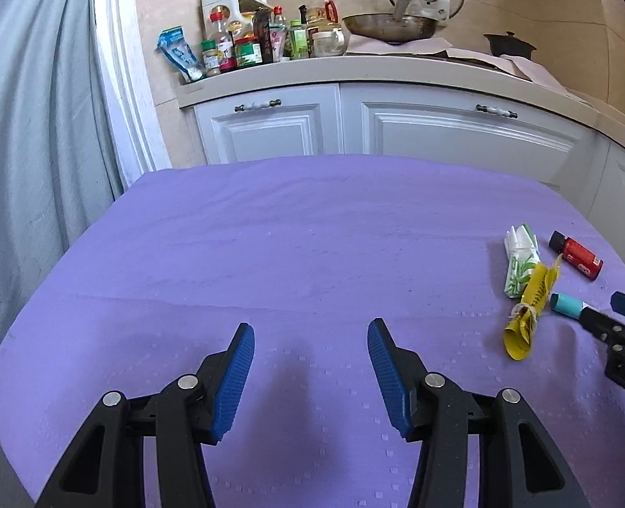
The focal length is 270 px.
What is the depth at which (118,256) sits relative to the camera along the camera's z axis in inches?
10.54

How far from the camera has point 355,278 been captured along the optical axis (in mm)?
210

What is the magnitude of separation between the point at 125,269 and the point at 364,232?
257 millimetres

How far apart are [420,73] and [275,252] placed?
0.537m

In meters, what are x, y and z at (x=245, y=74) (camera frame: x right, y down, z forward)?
(-0.159, -0.432, 0.533)

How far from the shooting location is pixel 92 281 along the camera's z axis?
23.8 cm

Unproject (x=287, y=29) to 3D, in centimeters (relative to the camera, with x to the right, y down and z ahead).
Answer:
(-7.6, -70.2, 63.0)

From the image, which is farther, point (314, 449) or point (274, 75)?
point (274, 75)

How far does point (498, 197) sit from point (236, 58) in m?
0.674

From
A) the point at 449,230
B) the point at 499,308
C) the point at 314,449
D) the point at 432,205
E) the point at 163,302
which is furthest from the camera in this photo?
the point at 432,205

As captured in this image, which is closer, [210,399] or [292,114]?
[210,399]

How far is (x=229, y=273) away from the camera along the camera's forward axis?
0.228 m

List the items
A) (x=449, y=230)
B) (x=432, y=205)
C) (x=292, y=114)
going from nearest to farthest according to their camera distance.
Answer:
1. (x=449, y=230)
2. (x=432, y=205)
3. (x=292, y=114)

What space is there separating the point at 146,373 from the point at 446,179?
0.394 m

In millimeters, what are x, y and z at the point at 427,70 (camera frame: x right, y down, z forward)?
(257, -410, 464)

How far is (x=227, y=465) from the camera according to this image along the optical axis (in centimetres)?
10.9

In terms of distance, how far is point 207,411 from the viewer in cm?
6.6

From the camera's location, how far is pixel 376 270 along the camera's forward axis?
215 millimetres

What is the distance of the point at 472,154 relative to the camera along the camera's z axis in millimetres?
582

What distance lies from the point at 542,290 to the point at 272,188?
31.6cm

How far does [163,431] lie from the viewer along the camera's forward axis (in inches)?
2.01

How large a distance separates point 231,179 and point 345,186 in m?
0.168

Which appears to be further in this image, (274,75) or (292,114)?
(292,114)
